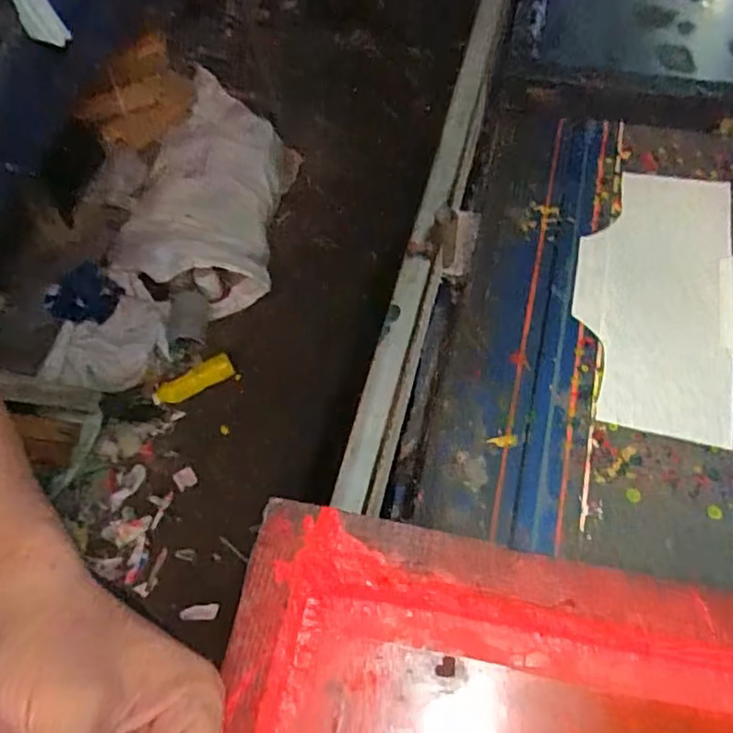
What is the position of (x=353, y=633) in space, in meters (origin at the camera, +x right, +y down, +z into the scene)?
(-0.008, 0.162, 0.356)

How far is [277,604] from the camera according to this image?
329 mm

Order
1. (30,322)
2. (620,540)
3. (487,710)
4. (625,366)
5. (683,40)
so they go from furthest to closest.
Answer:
(30,322), (683,40), (625,366), (620,540), (487,710)

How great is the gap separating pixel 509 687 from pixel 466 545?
0.088 m

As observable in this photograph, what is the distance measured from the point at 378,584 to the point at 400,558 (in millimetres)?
20

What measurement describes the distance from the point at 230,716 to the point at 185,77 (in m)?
1.748

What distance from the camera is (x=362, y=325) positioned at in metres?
1.748

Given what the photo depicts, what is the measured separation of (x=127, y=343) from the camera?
4.827ft

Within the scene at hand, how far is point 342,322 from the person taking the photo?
1.752 meters

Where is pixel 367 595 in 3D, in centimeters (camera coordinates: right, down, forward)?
(0.1, 14.0, 36.0)

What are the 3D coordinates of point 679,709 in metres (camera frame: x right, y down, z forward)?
(0.181, 0.199, 0.330)

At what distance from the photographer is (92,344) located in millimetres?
1466

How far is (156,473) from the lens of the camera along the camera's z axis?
143.1 centimetres

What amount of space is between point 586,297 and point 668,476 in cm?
17.2

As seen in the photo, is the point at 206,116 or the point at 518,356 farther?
the point at 206,116

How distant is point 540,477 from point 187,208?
146.4 cm

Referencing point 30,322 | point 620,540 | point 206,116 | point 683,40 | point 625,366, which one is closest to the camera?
point 620,540

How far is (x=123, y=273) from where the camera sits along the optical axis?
157.2 centimetres

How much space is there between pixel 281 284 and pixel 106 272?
18.99 inches

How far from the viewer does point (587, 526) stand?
422 mm

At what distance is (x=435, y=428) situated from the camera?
0.493 m

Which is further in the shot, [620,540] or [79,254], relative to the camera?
[79,254]

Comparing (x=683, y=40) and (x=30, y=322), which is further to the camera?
(x=30, y=322)
